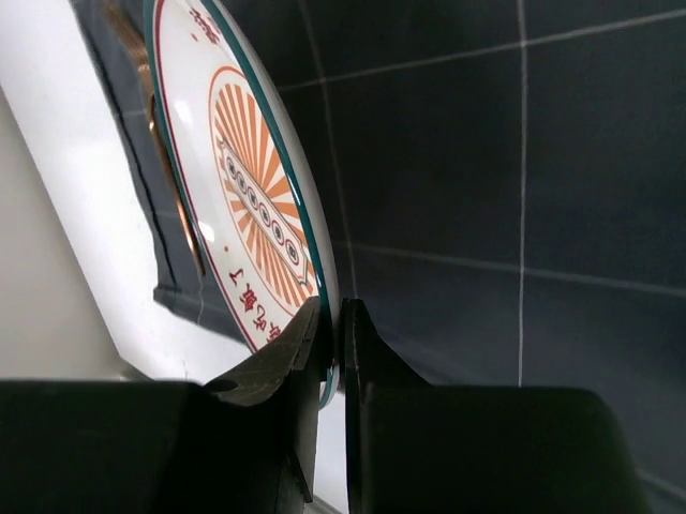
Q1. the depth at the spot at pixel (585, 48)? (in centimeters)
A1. 13.3 centimeters from the camera.

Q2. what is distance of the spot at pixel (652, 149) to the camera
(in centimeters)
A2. That's 13.2 centimeters.

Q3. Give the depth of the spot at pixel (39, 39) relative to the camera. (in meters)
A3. It's 0.411 meters away.

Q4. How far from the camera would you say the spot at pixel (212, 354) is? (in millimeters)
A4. About 446 millimeters.

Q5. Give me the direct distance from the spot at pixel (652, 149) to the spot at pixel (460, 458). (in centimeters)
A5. They're about 14.3 centimeters apart.

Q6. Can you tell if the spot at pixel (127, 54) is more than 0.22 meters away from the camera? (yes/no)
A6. yes

